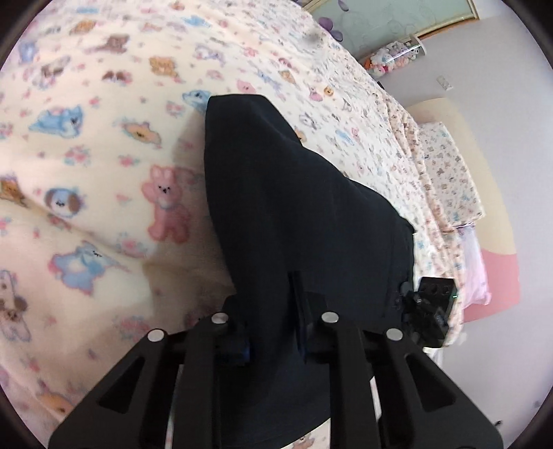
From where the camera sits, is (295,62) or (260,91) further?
(295,62)

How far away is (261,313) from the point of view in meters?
0.100

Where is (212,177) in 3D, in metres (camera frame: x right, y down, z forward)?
(-0.040, -0.031, 0.128)

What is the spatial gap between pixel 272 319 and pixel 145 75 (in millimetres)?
217

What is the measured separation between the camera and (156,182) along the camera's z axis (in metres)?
0.119

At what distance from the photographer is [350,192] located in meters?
0.197

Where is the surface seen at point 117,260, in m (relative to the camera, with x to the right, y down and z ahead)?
(-0.088, 0.019, 0.093)

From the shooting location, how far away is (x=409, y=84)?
129.7 centimetres

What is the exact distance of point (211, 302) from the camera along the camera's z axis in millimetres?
128

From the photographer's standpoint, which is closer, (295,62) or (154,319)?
(154,319)

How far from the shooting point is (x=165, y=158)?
13.0cm

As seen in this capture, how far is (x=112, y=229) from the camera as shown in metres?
0.092

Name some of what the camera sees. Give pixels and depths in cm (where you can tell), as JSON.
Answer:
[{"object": "black pants", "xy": [294, 214], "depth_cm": 14.3}, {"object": "bed", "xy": [86, 172]}]

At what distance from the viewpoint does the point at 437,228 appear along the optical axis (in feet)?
2.532

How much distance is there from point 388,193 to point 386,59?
184.8cm

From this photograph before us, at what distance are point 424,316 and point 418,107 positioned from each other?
161.0 cm

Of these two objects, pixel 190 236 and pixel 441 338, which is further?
pixel 441 338

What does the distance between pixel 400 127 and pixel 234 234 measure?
3.753ft
